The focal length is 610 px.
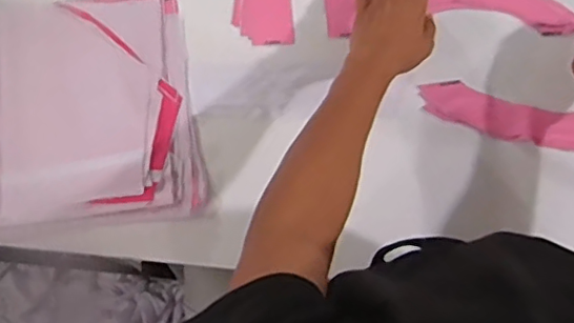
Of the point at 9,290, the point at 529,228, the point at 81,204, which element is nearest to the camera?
the point at 81,204

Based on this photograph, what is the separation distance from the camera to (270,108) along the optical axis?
2.339 ft

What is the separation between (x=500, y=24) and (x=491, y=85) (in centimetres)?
7.6

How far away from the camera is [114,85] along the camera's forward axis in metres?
0.692

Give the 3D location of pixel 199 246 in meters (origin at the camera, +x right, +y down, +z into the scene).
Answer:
(-0.097, 0.093, 0.670)

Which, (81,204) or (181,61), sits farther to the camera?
(181,61)

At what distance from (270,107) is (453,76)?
22.2 centimetres

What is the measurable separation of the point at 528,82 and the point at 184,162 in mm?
421

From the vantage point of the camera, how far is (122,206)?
0.645 metres

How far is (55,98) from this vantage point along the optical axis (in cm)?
68.0

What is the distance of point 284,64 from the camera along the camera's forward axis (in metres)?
0.731

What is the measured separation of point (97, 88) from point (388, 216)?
14.31 inches

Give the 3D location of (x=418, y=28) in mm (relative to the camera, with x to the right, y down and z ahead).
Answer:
(141, -143, 662)

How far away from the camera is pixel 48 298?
143.6cm

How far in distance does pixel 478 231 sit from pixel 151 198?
36.5 centimetres

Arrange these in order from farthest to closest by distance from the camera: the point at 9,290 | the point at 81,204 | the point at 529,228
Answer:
1. the point at 9,290
2. the point at 529,228
3. the point at 81,204

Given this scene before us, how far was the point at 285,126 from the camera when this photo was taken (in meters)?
0.708

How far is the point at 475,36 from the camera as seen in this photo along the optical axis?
0.745m

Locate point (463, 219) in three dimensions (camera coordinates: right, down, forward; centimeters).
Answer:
(19.6, 6.4, 70.8)

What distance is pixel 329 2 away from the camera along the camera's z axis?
0.746 metres

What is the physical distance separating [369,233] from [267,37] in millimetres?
260

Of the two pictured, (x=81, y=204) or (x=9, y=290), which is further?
(x=9, y=290)

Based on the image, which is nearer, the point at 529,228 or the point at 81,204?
the point at 81,204
